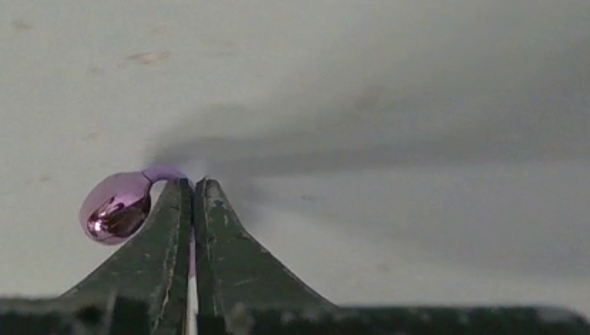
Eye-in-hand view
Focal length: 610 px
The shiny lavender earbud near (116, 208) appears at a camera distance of 6 inches.
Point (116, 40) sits 5 inches from the camera.
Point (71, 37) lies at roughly 5 inches from the camera.
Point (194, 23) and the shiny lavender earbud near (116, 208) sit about 2 inches from each other.
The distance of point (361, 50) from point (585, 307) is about 4 inches.
